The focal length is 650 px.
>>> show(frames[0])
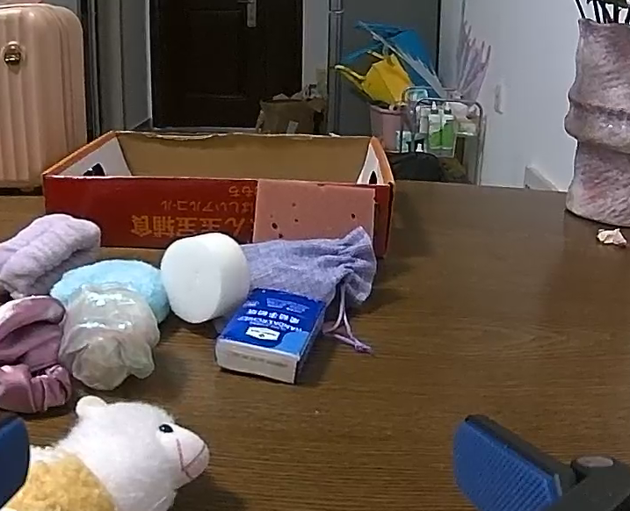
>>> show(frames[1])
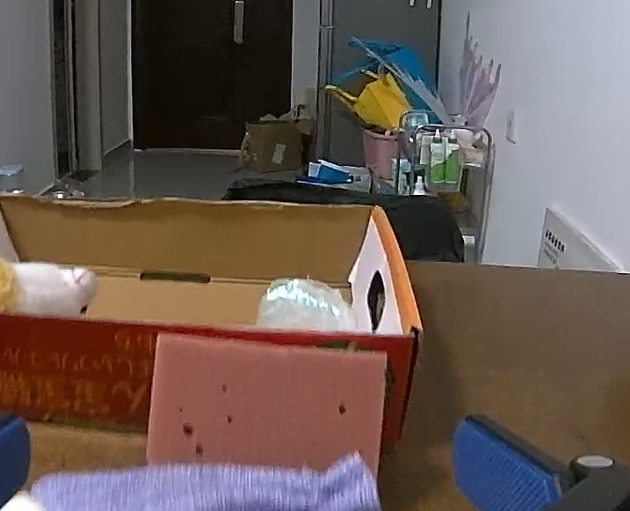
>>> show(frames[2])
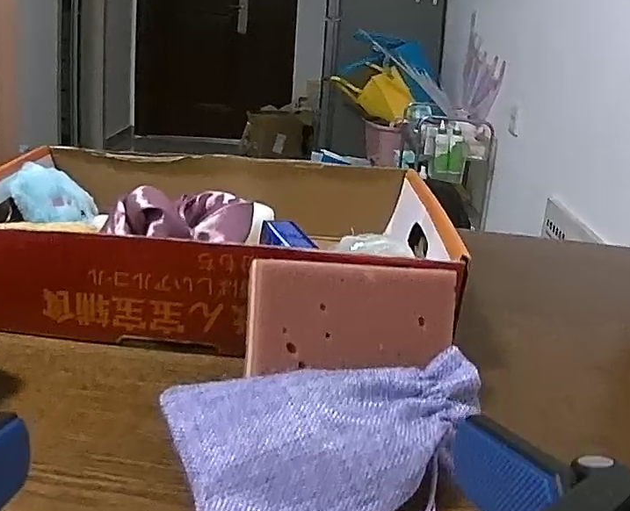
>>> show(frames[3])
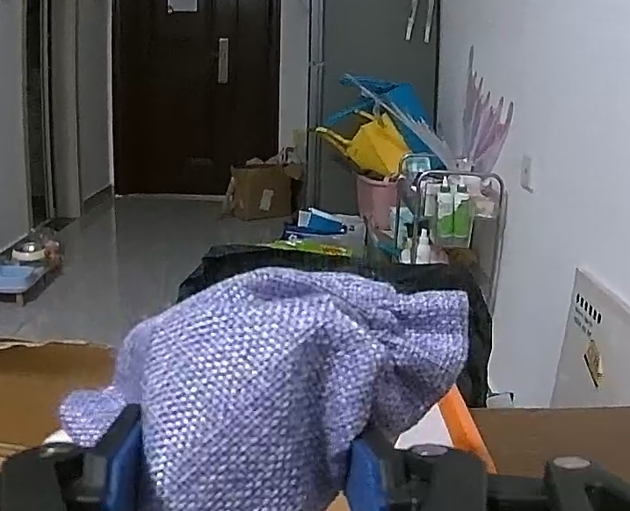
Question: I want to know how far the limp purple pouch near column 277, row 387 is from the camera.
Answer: The depth is 0.117 metres.

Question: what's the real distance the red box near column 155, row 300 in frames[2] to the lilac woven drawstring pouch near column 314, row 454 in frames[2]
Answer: That's roughly 0.150 metres.

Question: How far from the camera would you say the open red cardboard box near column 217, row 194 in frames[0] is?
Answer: It's roughly 0.574 metres from the lens.

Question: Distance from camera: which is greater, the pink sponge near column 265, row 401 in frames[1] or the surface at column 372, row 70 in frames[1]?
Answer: The surface at column 372, row 70 in frames[1] is deeper.

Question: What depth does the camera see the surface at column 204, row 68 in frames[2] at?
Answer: It's 4.649 metres away.

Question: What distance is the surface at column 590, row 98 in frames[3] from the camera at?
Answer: It's about 1.214 metres away.

